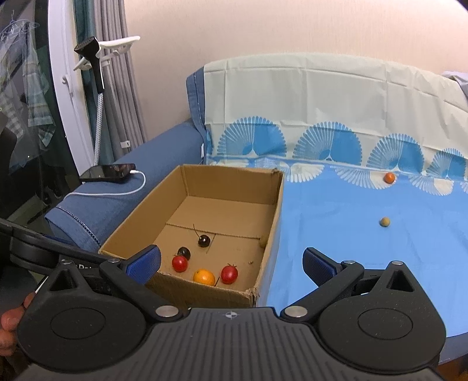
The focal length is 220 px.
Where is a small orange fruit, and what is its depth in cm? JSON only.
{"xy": [204, 277], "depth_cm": 35.8}
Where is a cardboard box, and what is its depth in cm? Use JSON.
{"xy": [233, 205], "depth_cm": 58.3}
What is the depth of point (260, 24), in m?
0.715
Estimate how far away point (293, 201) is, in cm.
62.0
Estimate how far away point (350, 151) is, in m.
0.721
